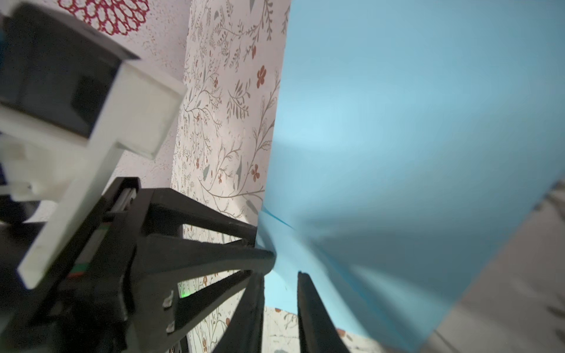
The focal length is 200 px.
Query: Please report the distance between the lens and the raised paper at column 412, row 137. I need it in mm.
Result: roughly 68 mm
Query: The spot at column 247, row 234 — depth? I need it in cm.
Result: roughly 14.4 cm
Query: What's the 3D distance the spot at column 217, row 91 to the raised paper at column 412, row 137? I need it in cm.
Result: roughly 25.3 cm
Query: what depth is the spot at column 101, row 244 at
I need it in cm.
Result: roughly 8.8 cm
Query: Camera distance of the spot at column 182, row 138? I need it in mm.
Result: roughly 441 mm
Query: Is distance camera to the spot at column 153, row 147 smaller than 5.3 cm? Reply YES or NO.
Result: NO
